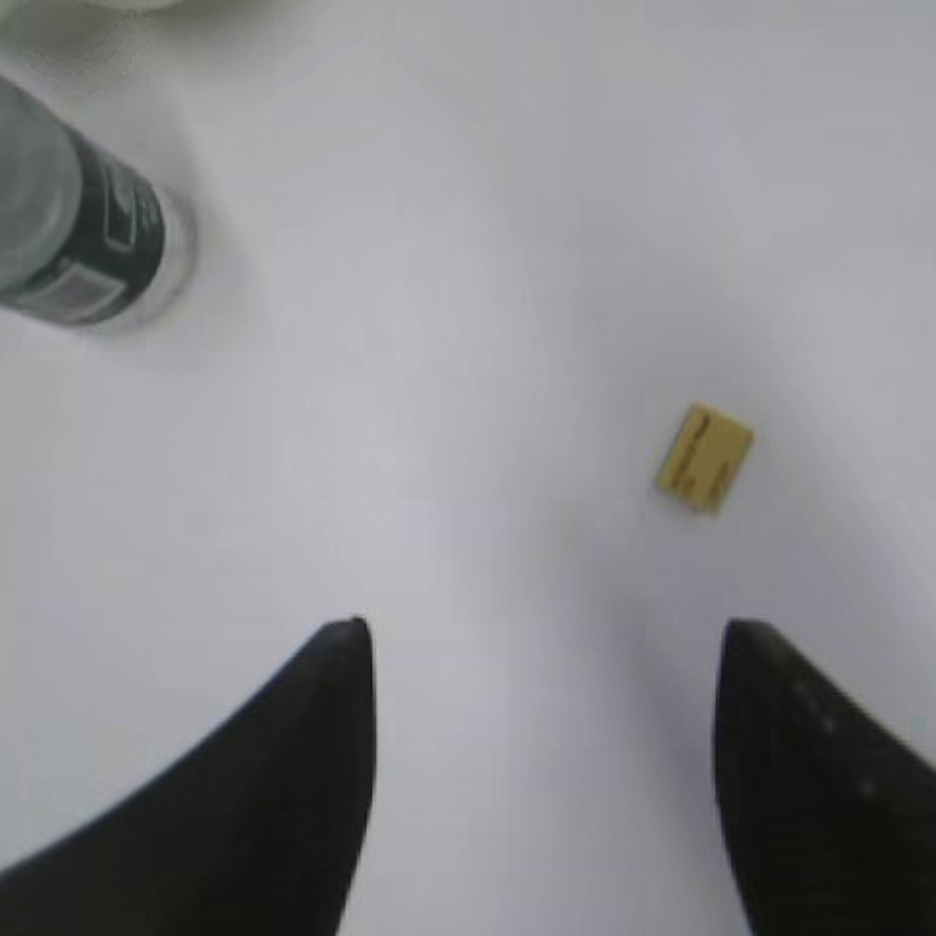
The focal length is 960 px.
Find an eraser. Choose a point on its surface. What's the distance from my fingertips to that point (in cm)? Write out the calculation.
Where the fingertips would meet: at (539, 690), depth: about 12.0 cm
Eraser: at (704, 457), depth: about 30.9 cm
Forward = object depth - fingertip depth = 30.9 - 12.0 = 18.9 cm
Right of the fingertips: about 5.7 cm
Down from the fingertips: about -2.5 cm
Distance = sqrt(forward^2 + right^2 + down^2) = sqrt(18.9^2 + 5.7^2 + (-2.5)^2) = 19.9 cm
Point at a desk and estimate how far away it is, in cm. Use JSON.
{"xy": [480, 291], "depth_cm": 32.5}
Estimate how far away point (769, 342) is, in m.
0.32
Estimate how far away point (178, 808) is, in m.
0.08
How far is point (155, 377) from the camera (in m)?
0.33
